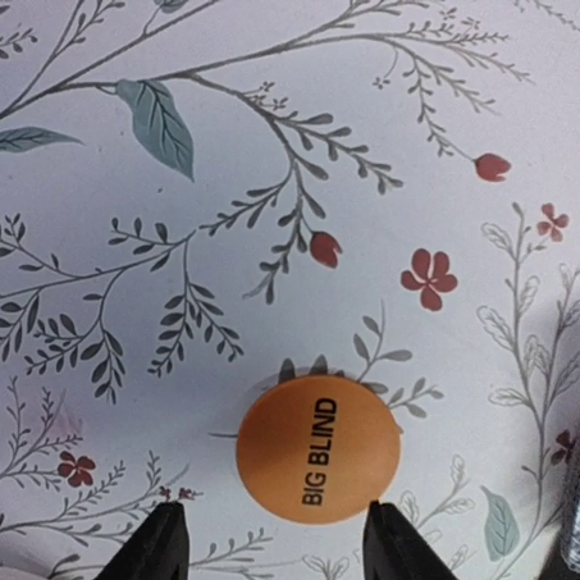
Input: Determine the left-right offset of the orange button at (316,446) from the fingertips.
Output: Approximately 1.2 centimeters right.
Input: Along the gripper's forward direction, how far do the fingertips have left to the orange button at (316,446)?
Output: Close to 2.7 centimeters.
